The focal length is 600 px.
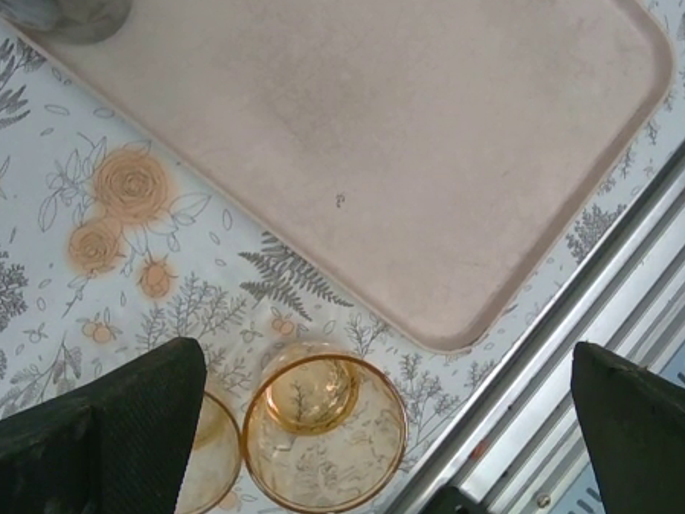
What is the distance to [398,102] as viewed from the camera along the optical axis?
0.38m

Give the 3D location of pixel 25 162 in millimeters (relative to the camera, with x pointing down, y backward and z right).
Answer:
(-53, -349, -179)

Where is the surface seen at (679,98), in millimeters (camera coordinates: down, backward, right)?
(-113, -410, 239)

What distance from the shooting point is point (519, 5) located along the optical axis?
383mm

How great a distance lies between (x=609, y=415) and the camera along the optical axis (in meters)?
0.12

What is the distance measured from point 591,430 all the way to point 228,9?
0.32 metres

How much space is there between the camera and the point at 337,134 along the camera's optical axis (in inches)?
14.64

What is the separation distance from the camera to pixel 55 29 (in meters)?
0.30

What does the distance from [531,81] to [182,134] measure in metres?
0.22

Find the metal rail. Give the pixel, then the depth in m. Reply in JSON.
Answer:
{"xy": [661, 261], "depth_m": 0.419}

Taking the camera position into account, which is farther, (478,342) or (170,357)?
(478,342)

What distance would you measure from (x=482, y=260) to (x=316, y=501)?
185 mm

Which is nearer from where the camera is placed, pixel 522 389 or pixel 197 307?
pixel 197 307

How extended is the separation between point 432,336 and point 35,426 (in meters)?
0.32

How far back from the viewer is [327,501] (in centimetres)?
30.9

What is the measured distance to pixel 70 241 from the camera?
0.36 meters

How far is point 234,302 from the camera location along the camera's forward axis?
1.225 feet

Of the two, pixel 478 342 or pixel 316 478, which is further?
pixel 478 342
